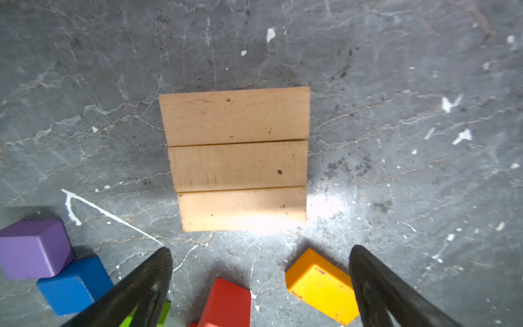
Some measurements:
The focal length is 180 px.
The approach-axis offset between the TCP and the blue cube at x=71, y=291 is 10 mm.
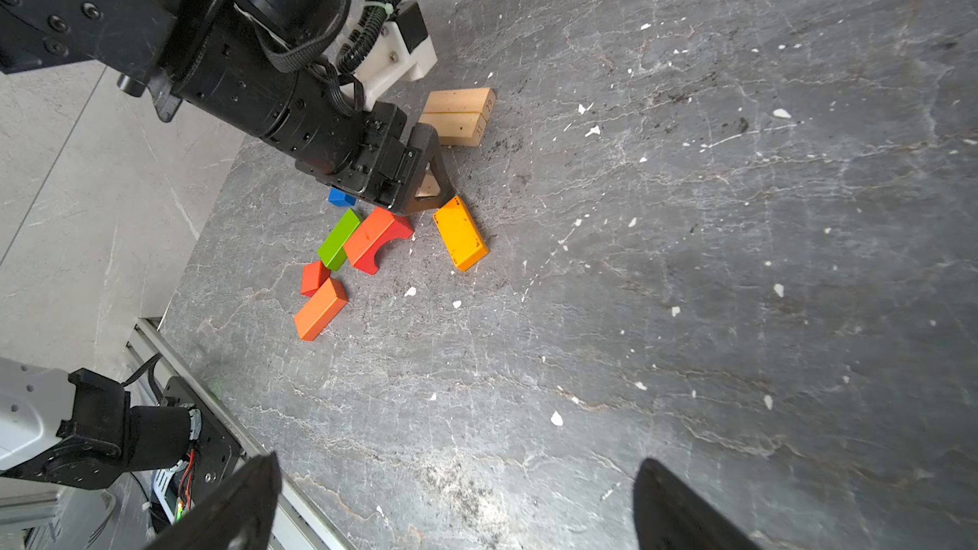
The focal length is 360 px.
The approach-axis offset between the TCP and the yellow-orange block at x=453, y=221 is 234 mm.
